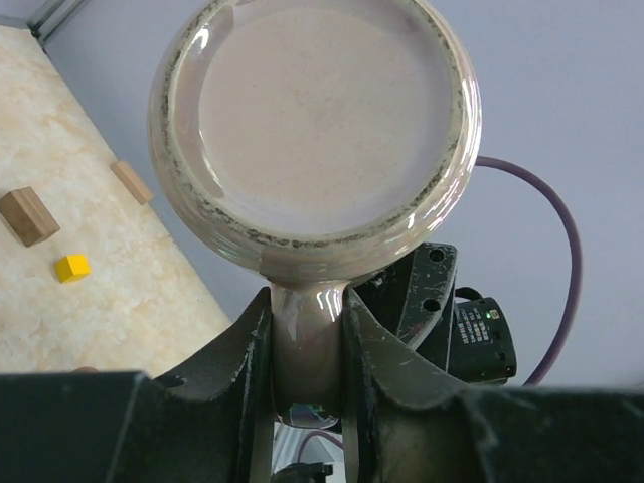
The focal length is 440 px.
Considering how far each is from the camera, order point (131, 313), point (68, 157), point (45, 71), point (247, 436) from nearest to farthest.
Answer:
point (247, 436) < point (131, 313) < point (68, 157) < point (45, 71)

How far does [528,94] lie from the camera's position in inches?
24.36

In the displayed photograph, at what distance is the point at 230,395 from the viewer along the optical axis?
0.060m

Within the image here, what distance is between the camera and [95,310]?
52.8cm

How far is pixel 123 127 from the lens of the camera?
745mm

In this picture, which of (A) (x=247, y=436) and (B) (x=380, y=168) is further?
(B) (x=380, y=168)

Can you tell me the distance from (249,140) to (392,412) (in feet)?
0.242

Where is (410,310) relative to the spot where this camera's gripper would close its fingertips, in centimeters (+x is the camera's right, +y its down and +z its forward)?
(4.6, 1.3, 5.8)

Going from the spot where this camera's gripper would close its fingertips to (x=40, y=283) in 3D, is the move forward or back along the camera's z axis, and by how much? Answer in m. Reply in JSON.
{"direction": "forward", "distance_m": 0.333}

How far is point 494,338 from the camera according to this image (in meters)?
0.282

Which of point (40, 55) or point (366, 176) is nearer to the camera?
point (366, 176)

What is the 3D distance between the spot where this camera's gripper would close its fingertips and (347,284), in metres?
0.023

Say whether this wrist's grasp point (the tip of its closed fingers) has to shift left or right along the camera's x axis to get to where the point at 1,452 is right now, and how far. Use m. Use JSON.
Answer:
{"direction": "left", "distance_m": 0.018}

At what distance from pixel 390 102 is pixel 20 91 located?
0.675 m

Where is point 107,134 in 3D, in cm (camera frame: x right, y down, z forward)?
(-37.8, -18.8, 74.9)

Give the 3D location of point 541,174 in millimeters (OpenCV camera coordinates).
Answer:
(323, -98, 648)

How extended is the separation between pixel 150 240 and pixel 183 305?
11.5 cm

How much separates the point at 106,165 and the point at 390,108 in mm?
670

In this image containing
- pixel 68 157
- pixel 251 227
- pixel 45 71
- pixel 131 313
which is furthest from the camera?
pixel 45 71

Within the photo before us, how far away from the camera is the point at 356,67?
0.361 feet

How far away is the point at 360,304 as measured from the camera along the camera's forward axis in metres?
0.122

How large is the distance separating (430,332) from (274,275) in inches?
5.36

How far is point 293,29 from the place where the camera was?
0.111m

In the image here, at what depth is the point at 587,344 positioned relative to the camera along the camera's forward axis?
715 millimetres

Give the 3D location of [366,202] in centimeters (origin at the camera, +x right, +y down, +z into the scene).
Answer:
(1.0, -0.9, 10.3)

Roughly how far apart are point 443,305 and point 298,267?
128 mm

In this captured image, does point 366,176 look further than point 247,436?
Yes
